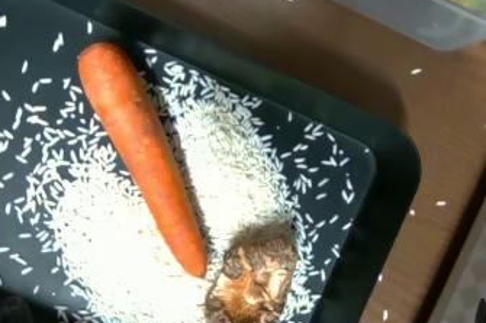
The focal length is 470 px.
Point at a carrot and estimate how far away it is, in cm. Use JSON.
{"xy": [110, 80], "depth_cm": 23.8}
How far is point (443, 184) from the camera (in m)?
0.287
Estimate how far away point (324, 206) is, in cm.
27.7
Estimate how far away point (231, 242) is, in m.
0.270
